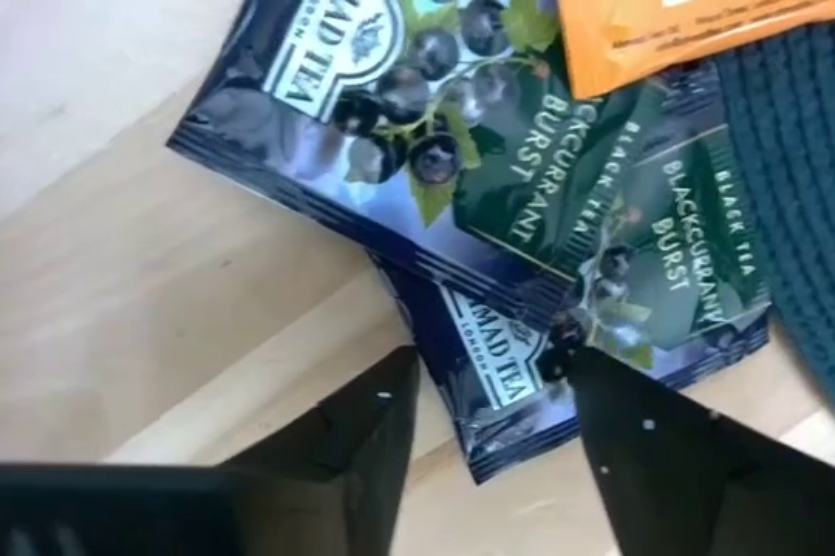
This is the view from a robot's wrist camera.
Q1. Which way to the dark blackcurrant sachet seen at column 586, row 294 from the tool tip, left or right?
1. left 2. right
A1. 2

